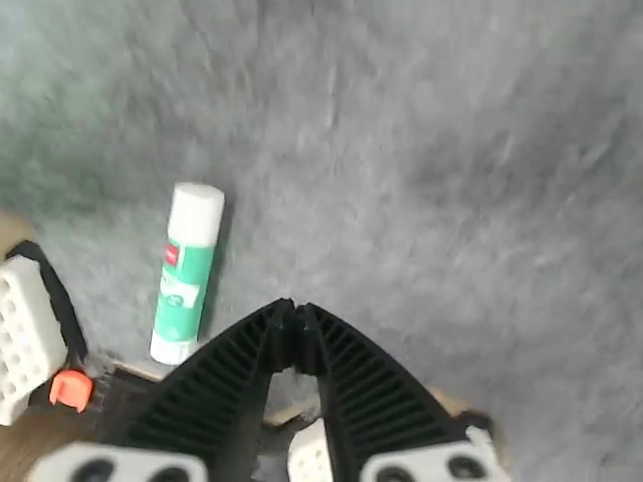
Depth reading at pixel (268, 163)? Approx. 19.1cm.
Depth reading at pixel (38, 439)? Approx. 23.8cm.
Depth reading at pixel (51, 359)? Approx. 21.8cm.
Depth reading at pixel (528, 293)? Approx. 19.8cm.
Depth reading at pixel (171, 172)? Approx. 19.5cm.
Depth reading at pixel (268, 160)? Approx. 19.1cm.
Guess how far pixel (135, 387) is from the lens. Approx. 22.6cm.
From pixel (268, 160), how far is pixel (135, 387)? Approx. 13.3cm.
